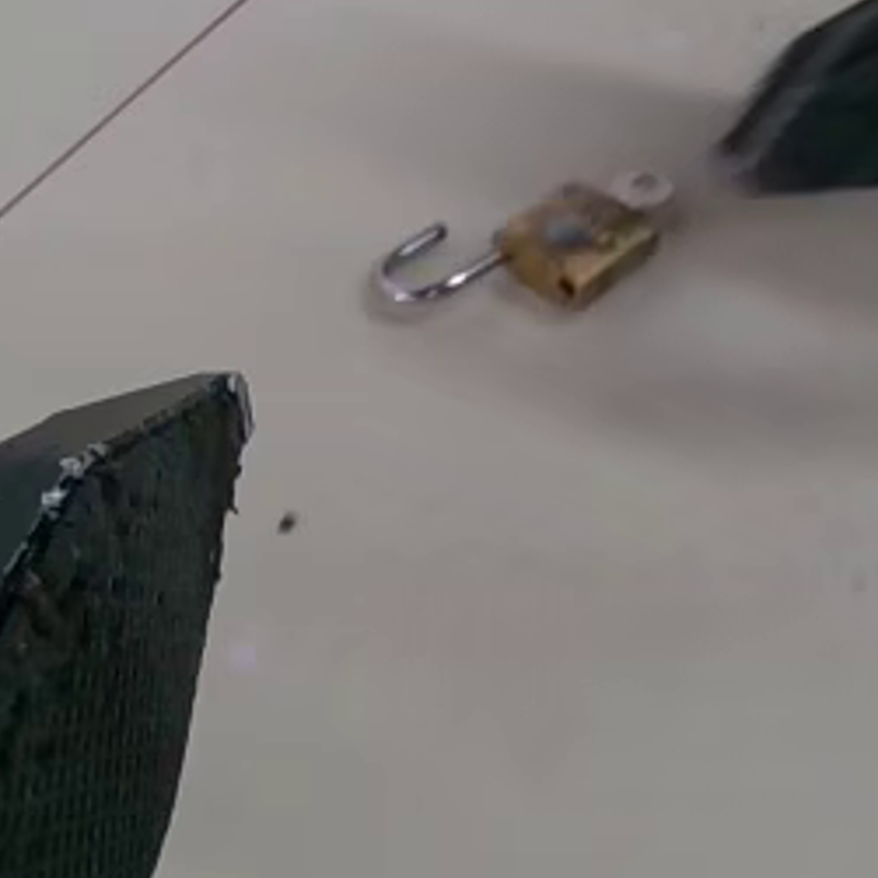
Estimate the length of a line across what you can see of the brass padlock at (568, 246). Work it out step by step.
True size: about 5.7 cm
Endpoints: (388, 302), (669, 216)
Size in pixels = sqrt((669 - 388)^2 + (302 - 216)^2) = 294 px
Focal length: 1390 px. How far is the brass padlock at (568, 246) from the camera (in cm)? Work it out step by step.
Depth = focal length * true size / size in pixels = 1390 * 5.7 / 294 = 26.9 cm
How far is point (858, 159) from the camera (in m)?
0.223
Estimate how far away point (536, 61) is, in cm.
30.2
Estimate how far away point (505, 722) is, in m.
0.189
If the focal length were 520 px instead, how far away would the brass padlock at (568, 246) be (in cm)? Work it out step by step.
Depth = focal length * true size / size in pixels = 520 * 5.7 / 294 = 10.1 cm
